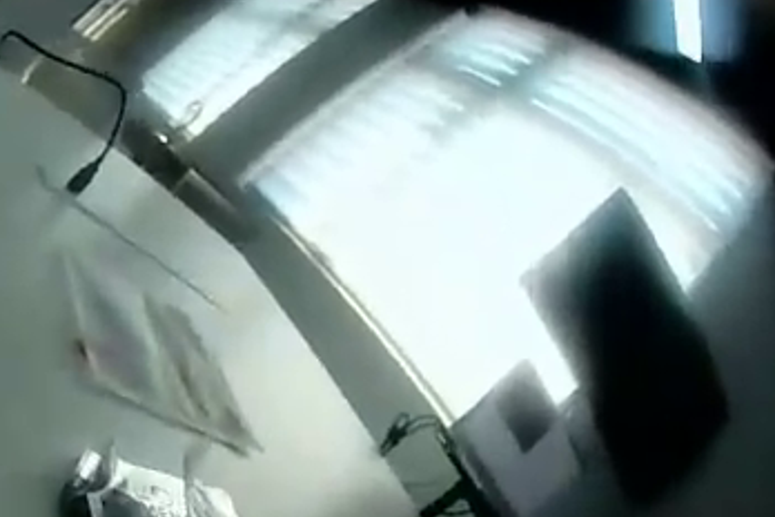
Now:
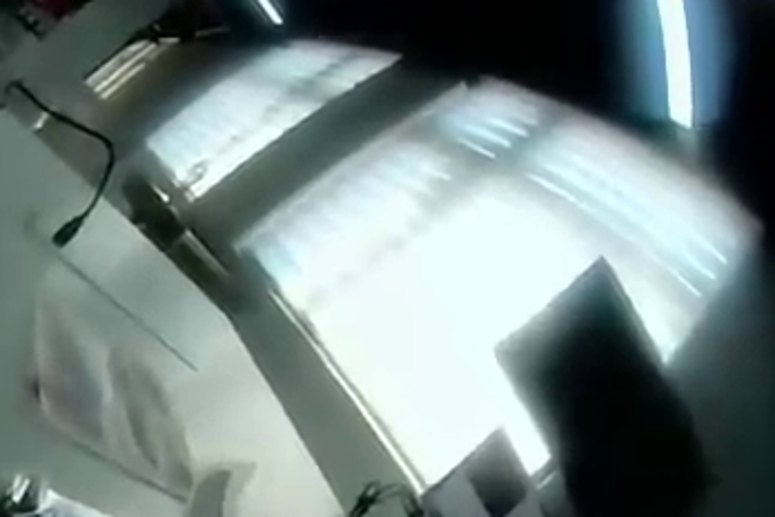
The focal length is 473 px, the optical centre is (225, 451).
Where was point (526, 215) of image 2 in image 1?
[537, 142]
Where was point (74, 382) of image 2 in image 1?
[119, 339]
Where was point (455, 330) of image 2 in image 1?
[472, 258]
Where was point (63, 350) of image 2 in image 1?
[102, 308]
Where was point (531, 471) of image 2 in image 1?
[557, 401]
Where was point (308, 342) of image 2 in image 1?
[323, 273]
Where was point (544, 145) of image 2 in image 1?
[551, 73]
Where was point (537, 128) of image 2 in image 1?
[543, 56]
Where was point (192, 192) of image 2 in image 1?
[190, 131]
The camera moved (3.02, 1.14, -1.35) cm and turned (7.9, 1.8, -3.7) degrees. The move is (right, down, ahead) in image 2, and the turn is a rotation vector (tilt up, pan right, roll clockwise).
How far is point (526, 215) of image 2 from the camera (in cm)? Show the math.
Match in image 1: (537, 142)
Lens distortion: too large to triangulate
Estimated depth ~ 136.4 cm
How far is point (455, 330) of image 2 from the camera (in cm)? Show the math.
Match in image 1: (472, 258)
Lens distortion: too large to triangulate
Estimated depth ~ 142.0 cm
